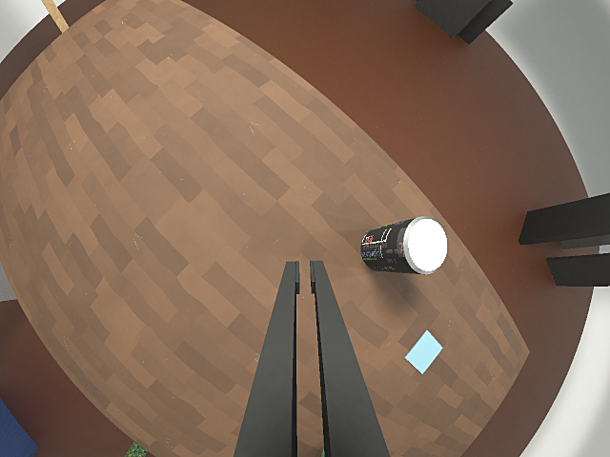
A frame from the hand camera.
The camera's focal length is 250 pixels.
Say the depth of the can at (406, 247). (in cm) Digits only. 24.6
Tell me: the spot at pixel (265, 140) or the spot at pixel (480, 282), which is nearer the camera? spot at pixel (265, 140)
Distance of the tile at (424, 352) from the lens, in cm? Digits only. 36.4
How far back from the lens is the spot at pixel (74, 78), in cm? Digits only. 29.2
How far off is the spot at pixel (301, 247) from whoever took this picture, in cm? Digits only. 34.7
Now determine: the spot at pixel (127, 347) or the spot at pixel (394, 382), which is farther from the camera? spot at pixel (394, 382)
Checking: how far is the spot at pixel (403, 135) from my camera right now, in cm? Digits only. 149.6
